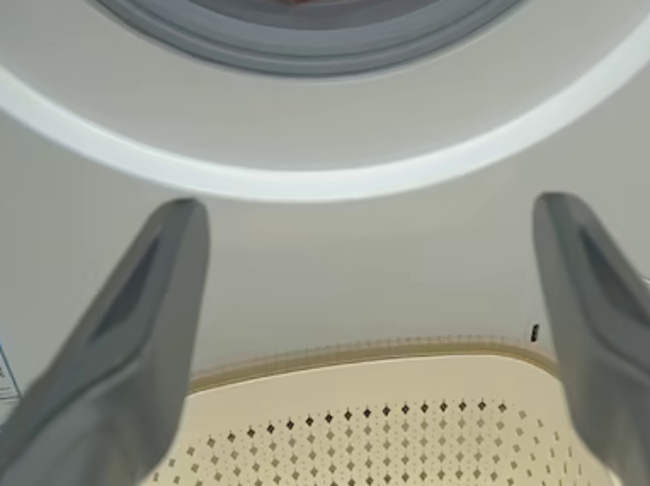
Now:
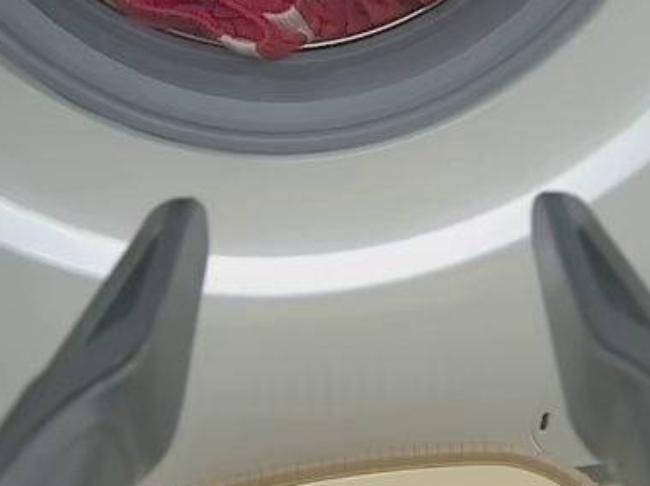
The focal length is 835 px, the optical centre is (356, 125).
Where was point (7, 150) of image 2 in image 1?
[76, 67]
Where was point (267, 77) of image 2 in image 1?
[295, 15]
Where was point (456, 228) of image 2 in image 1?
[451, 150]
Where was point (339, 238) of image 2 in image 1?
[354, 154]
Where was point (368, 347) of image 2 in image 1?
[378, 256]
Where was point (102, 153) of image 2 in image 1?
[155, 73]
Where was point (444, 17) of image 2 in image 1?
out of view
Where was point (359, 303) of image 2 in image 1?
[371, 213]
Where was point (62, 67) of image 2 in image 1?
out of view
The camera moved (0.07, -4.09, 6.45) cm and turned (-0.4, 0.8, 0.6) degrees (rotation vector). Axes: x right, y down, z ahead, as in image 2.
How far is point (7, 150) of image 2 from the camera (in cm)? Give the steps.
Match in image 1: (76, 67)
Lens distortion: small
Corrected for the turn = (76, 67) rotated by (0.4, -0.8, -0.6) degrees = (62, 64)
Disparity in y = 64 - 150 = -86 px
Pixels from centre = 64 - 125 = -61 px
Depth = (focal length * move down - pixels from centre * move ahead) / disparity = (835 * (-4.09) - (-61) * 6.45) / (-86) = (-3415.15 - (-393.45)) / (-86) = -3021.7 / (-86) = 35.1 cm
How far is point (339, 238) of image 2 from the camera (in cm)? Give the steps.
Match in image 1: (354, 154)
Lens distortion: small
Corrected for the turn = (354, 154) rotated by (0.4, -0.8, -0.6) degrees = (343, 148)
Disparity in y = 148 - 238 = -90 px
Pixels from centre = 148 - 125 = 23 px
Depth = (focal length * move down - pixels from centre * move ahead) / disparity = (835 * (-4.09) - 23 * 6.45) / (-90) = (-3415.15 - 148.35) / (-90) = -3563.5 / (-90) = 39.6 cm
